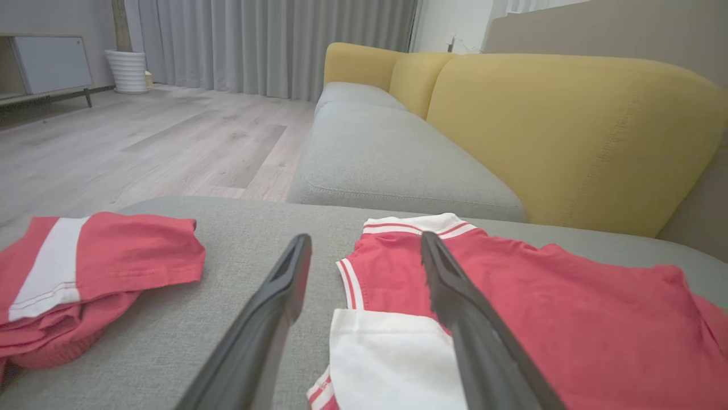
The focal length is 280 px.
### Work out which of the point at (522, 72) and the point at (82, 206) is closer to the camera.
It looks like the point at (522, 72) is nearer.

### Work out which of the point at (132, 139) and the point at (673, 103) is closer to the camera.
It looks like the point at (673, 103) is nearer.

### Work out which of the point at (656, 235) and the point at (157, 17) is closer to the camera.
It looks like the point at (656, 235) is nearer.

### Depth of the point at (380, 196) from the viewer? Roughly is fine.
About 59 cm from the camera.

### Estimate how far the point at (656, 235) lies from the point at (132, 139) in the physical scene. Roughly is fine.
About 231 cm apart.

